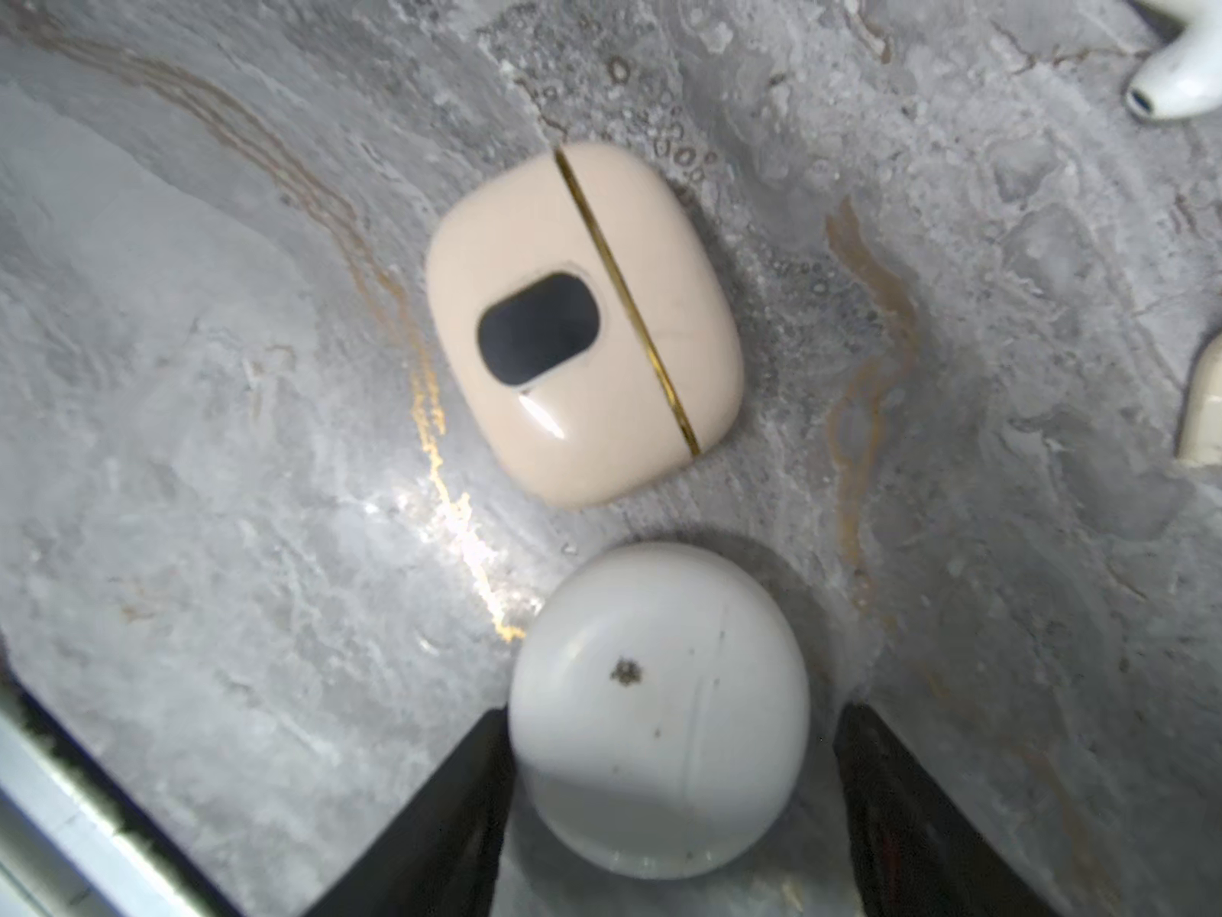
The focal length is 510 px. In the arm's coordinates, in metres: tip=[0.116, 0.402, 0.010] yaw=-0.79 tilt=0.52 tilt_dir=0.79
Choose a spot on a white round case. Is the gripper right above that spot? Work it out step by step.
White round case: pixel (660, 707)
Spot straight below the gripper: (673, 738)
Error right in the image ≈ -0.001 m
Error up in the image ≈ 0.013 m
Image right, in the arm's axes = (cos(yaw), sin(yaw)) = (cos(-0.79), sin(-0.79)) = (0.704, -0.710)
Image up, in the arm's axes = (-sin(yaw), cos(yaw)) = (0.710, 0.704)
Move = error right × image right + error up × image up = -0.001 × (0.704, -0.710) + 0.013 × (0.710, 0.704) = (0.009, 0.010) m
Goal = tip + move = (0.116, 0.402) + (0.009, 0.010) = (0.125, 0.412) m
Length of the move = √(0.009² + 0.010²) = 0.013 m
Lined up (within 0.02 m)? 0.013 < 0.02, so yes
